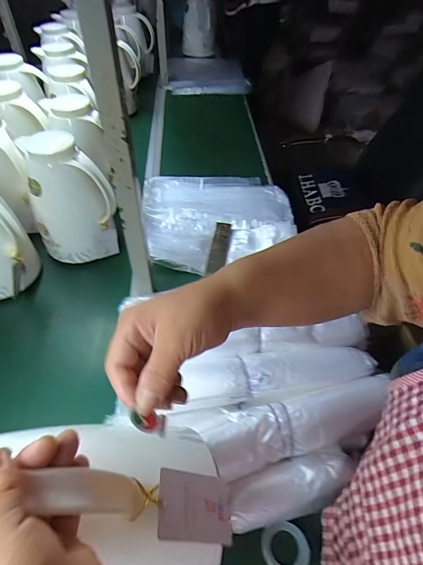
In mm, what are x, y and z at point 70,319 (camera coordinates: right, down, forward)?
(-309, 82, 757)

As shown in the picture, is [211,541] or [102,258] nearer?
[211,541]

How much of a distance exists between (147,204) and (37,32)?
2.799ft

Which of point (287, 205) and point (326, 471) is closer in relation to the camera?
point (326, 471)

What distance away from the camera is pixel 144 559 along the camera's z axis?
258 mm

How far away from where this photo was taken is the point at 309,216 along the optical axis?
1.276 meters

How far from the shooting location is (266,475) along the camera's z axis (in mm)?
455

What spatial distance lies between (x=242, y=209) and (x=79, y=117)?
452 millimetres

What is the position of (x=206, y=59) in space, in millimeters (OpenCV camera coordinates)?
(-28, -1216, 1883)

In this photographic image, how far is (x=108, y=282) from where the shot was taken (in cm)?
81.1

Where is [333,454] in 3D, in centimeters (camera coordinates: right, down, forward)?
(17.3, 24.4, 48.8)

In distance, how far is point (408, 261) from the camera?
295 mm

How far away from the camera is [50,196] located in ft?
2.222

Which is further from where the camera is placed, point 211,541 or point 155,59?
point 155,59

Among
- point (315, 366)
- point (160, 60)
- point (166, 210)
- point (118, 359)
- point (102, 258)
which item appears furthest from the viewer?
point (160, 60)

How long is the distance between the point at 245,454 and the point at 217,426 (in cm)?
5.0

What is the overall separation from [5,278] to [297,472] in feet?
2.068

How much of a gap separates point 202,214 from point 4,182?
0.460m

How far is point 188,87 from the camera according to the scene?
150.7 centimetres

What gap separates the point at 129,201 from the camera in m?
0.518

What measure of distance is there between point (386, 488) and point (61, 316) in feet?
2.226

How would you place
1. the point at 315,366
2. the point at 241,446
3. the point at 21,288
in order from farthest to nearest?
the point at 21,288 → the point at 315,366 → the point at 241,446

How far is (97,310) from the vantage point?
0.784m
